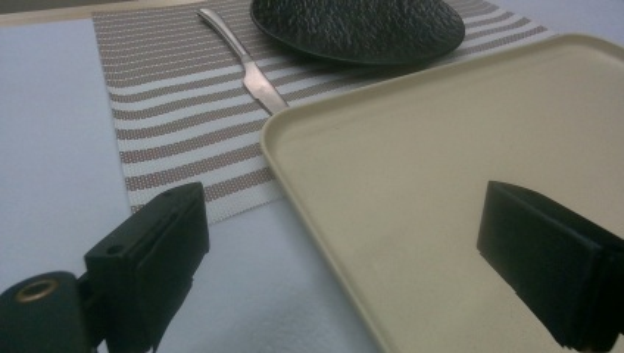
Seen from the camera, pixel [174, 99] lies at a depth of 24 cm.
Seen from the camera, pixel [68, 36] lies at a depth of 29 cm.
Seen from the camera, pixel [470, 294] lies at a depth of 15 cm.
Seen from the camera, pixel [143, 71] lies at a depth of 26 cm.
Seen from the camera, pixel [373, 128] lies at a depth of 23 cm.
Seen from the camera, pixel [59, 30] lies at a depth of 30 cm.
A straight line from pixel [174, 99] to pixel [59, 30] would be 17 cm long.
